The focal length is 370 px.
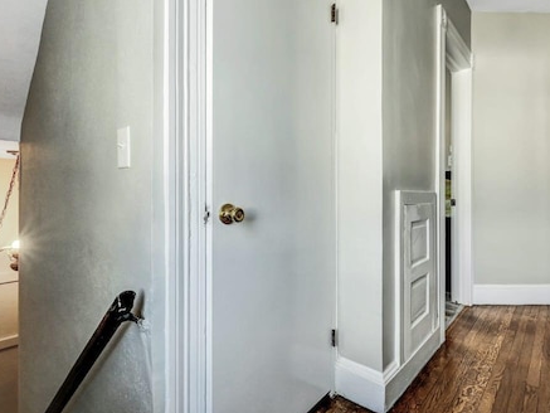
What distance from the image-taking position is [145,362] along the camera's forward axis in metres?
1.09

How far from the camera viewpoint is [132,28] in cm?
112

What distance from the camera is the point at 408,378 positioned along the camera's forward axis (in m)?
1.76

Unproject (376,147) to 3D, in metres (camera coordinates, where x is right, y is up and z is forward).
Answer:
(0.44, 0.25, 1.52)

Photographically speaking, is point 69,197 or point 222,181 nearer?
point 222,181

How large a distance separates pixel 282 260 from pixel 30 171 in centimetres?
145

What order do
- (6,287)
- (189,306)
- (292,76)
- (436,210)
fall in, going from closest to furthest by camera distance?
(189,306), (292,76), (436,210), (6,287)

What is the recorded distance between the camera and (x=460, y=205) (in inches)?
115

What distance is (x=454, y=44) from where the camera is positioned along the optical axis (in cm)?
250

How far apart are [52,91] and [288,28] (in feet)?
3.74

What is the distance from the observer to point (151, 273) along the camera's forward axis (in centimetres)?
108

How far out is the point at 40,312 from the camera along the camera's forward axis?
6.11 ft

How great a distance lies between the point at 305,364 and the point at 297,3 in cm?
145

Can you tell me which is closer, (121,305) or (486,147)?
(121,305)

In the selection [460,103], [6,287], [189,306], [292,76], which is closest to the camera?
[189,306]

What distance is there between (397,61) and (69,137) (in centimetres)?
146

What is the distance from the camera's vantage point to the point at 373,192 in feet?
5.04

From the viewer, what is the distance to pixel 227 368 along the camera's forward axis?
1.19 m

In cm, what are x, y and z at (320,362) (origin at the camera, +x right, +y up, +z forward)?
(20, -67, 161)

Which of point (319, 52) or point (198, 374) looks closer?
point (198, 374)

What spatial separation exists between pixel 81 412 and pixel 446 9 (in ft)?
9.51

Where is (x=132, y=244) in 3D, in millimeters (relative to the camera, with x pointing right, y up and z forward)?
(-429, -114, 1151)

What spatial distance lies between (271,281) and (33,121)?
5.13 ft
